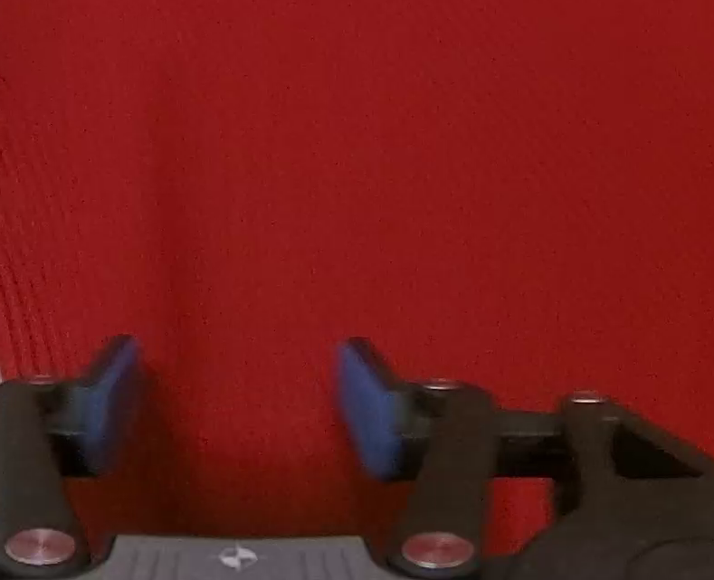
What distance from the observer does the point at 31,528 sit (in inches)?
2.48

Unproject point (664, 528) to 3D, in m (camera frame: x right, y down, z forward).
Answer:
(0.036, 0.028, 0.068)

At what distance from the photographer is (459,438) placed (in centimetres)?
9.2

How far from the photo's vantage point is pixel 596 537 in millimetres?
68

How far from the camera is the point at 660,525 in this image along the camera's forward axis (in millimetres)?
69

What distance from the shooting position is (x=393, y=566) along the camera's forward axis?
65 millimetres

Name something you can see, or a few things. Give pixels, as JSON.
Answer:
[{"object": "red knitted sweater", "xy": [399, 90]}]

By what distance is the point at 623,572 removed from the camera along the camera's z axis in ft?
0.203

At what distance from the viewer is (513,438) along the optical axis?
0.100 meters

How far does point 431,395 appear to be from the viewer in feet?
0.349

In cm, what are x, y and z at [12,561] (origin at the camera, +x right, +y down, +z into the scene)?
(-3.3, 2.9, 5.8)
